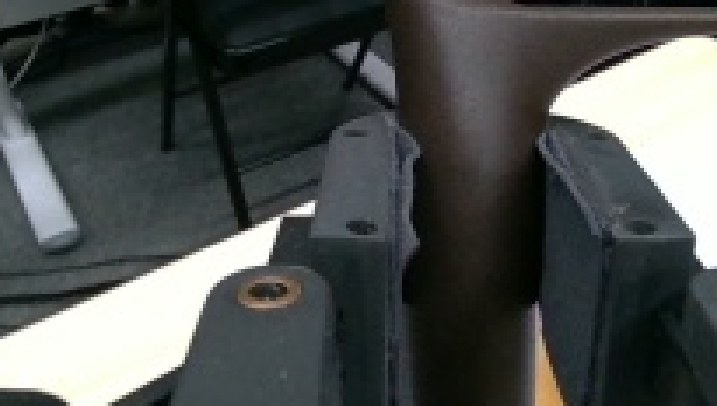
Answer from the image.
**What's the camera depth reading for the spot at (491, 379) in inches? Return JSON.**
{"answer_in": 4.0}

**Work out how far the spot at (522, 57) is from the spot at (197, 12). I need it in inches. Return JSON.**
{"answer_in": 42.9}

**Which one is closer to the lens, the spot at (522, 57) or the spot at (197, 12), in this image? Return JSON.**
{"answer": "spot at (522, 57)"}

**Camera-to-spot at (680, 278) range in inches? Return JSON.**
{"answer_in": 3.1}

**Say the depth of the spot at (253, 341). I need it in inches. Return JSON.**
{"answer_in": 2.7}

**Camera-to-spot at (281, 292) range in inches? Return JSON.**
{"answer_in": 3.0}

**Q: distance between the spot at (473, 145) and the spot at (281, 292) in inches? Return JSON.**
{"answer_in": 1.4}

